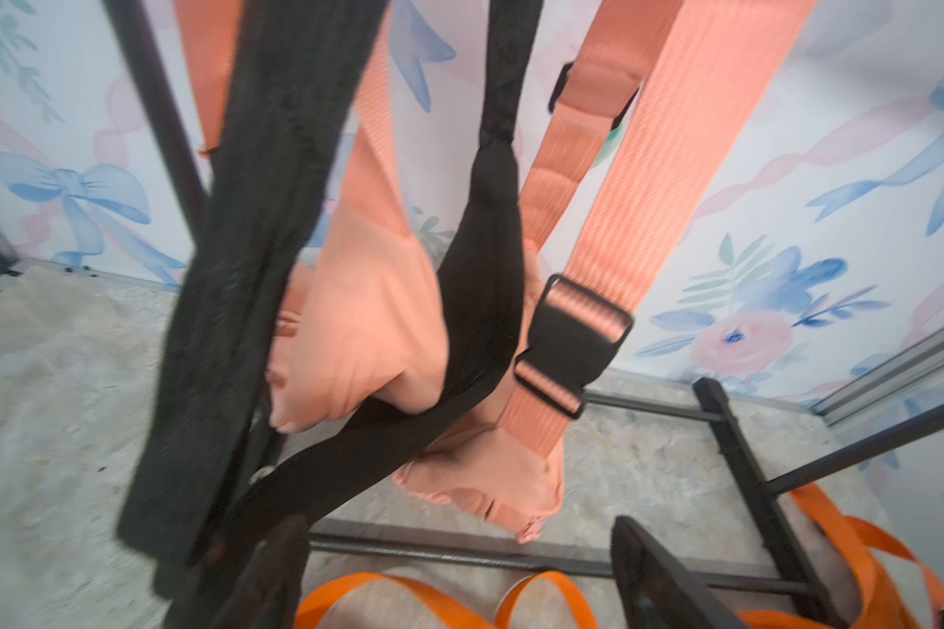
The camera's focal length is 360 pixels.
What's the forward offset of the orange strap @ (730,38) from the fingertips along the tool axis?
7.6 centimeters
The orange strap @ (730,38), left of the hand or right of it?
right
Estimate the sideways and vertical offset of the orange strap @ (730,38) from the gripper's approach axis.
right 8.4 centimeters and up 11.3 centimeters
